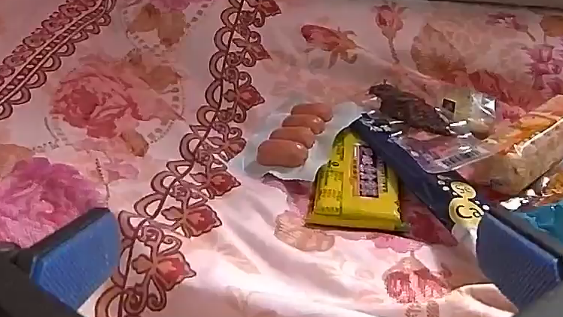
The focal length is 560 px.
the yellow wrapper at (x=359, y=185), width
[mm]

about 51 millimeters

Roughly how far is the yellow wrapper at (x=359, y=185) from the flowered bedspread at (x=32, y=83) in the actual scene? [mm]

about 261 millimeters

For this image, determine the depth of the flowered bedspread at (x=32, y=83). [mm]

about 401 millimeters

